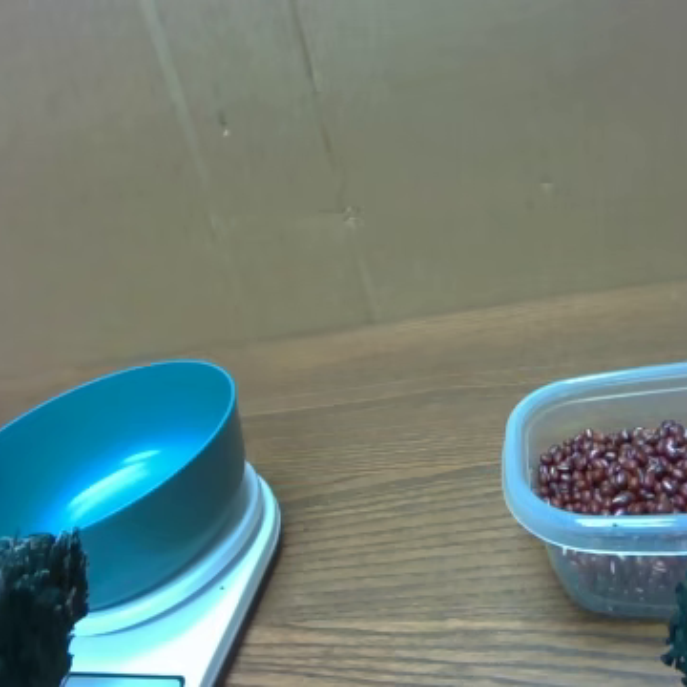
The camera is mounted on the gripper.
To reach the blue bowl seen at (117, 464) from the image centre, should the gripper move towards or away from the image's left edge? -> Towards
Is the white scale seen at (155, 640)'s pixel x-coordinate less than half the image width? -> Yes
